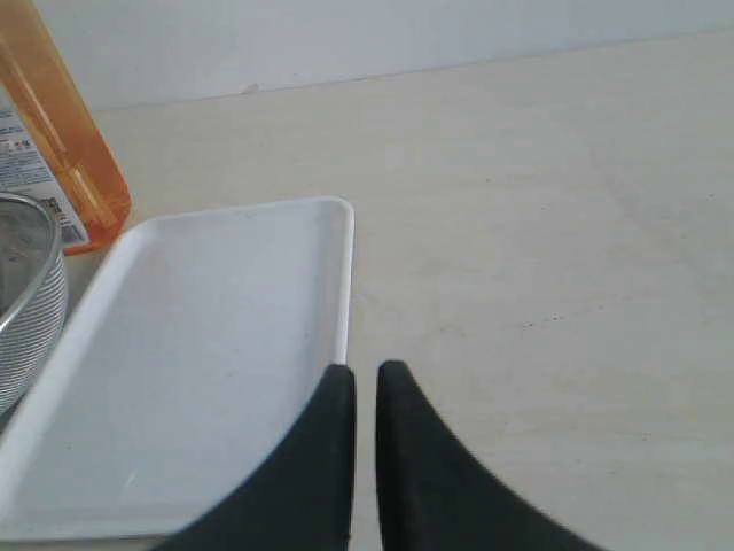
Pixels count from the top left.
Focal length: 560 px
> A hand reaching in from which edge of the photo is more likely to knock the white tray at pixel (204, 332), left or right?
left
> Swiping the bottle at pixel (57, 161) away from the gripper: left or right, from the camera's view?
left
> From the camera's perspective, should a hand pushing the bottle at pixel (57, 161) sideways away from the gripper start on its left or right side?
right
